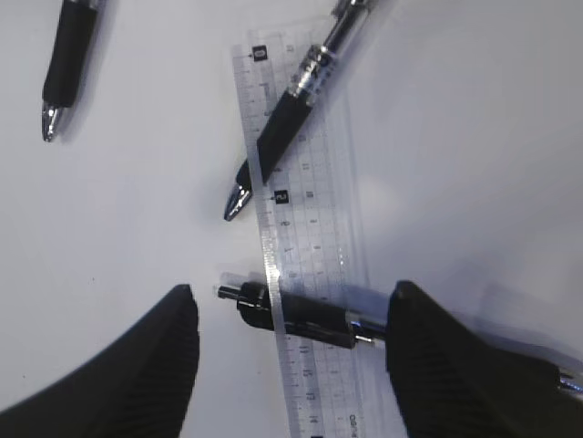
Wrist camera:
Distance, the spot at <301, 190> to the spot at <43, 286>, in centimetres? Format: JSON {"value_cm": 12.9}
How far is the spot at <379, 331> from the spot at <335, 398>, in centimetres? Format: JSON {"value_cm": 3.2}
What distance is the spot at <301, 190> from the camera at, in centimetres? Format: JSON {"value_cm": 16.5}
